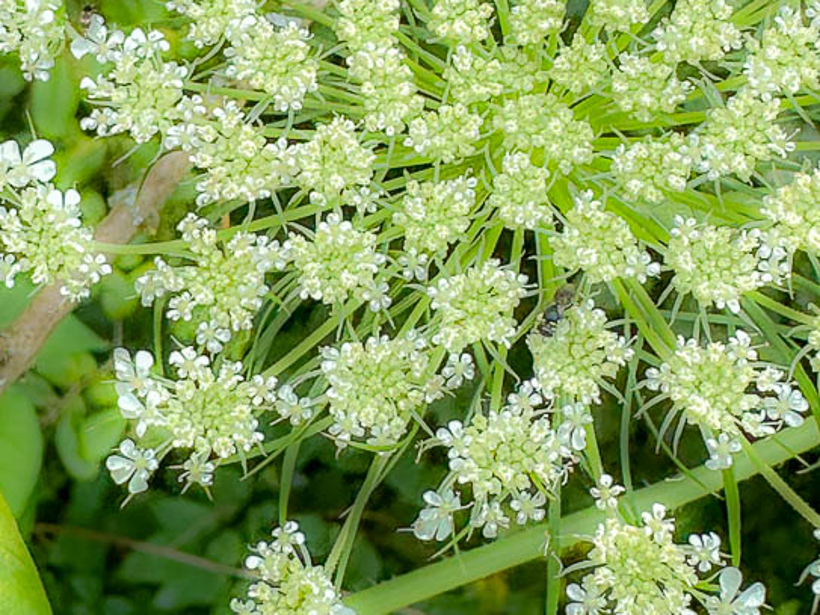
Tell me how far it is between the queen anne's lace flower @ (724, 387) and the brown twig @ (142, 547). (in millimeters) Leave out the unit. 68
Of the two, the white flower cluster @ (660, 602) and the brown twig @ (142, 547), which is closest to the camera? white flower cluster
